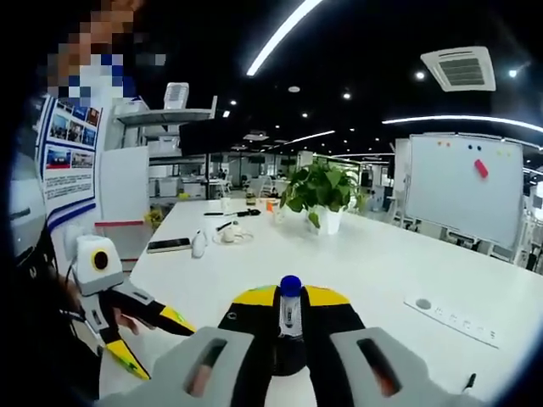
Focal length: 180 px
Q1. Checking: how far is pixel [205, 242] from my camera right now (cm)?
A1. 54.7 cm

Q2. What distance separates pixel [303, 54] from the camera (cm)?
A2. 183.1 cm

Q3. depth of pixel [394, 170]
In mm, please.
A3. 4305 mm

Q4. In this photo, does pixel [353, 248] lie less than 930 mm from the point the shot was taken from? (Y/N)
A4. Y

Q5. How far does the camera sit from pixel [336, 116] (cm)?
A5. 396.7 cm

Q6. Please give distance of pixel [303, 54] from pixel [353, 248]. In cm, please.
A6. 262.2 cm

